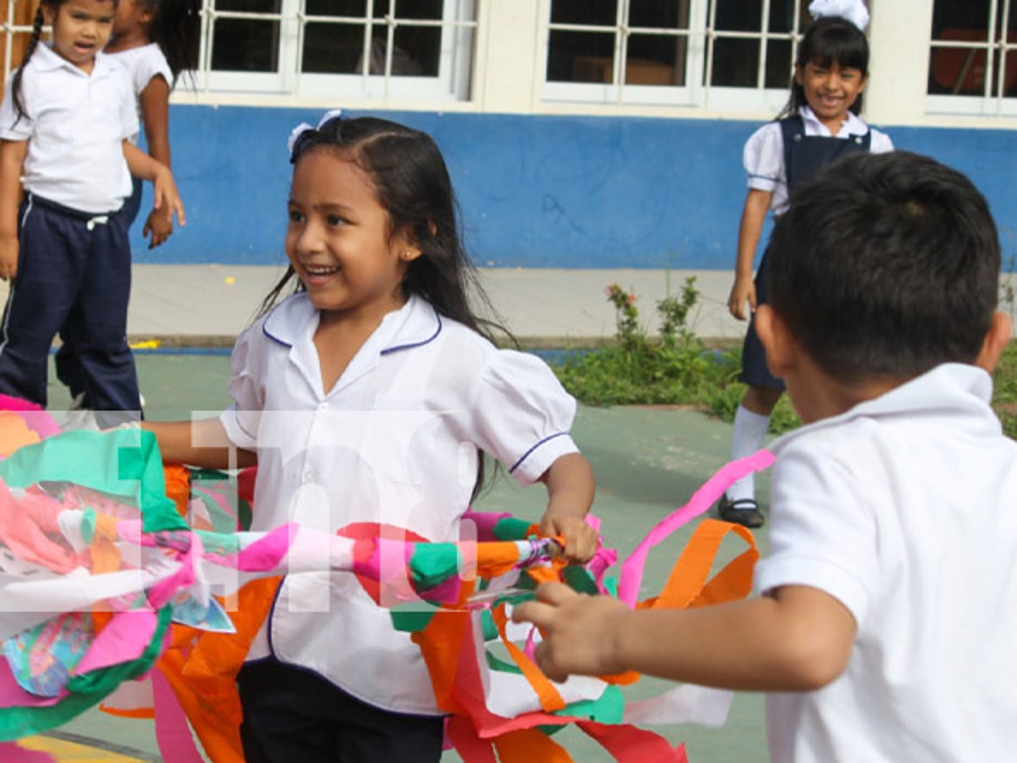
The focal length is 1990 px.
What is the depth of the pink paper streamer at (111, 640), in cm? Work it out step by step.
Endpoints: (72, 673), (156, 612)
True size: about 12.4 cm
Size in the image = sqrt((156 - 72)^2 + (673 - 612)^2) = 104 px
Distance from the camera = focal length * true size / size in the image = 1990 * 12.4 / 104 = 237.3 cm
